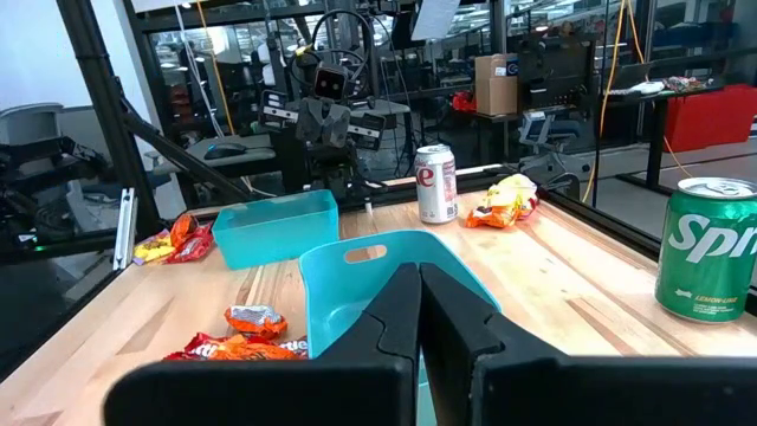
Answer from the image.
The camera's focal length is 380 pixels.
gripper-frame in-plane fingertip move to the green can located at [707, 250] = right 26 centimetres and down 9 centimetres
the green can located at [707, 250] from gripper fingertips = 33 centimetres
